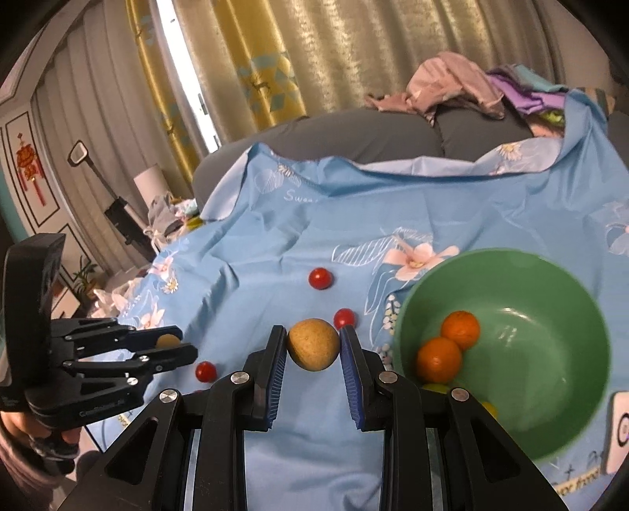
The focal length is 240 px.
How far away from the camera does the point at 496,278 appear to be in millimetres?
199

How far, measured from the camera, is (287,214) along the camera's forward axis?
534 millimetres

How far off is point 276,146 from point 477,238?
1.720ft

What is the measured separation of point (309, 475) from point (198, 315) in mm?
274

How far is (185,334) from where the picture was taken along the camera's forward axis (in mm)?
305

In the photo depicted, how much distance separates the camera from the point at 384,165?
51.4 centimetres

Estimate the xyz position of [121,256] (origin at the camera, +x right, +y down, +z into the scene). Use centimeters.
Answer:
(-168.0, -11.2, 163.7)

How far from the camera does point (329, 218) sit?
493 millimetres

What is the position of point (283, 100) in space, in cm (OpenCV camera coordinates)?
(-12.8, -73.2, 86.1)

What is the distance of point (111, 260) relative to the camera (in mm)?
1689

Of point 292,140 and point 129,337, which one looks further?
point 292,140

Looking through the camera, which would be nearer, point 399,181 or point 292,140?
point 399,181

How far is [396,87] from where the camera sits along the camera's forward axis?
72.2 centimetres

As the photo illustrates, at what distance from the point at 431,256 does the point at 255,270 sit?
277 millimetres

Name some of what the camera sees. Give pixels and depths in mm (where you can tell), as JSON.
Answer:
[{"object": "cloth", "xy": [226, 334], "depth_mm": 325}, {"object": "green bowl", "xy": [550, 353]}, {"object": "tan round fruit", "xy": [313, 353], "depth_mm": 105}]

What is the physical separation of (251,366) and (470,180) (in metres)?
0.578

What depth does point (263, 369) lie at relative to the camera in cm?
8.5
